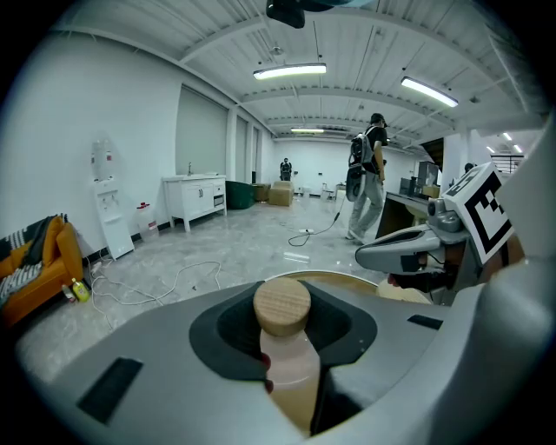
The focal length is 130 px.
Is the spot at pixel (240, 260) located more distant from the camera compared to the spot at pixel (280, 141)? no
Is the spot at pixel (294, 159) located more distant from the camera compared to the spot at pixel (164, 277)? yes
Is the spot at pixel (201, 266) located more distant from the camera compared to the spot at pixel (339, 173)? no
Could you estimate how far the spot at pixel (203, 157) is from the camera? approx. 8.3 ft
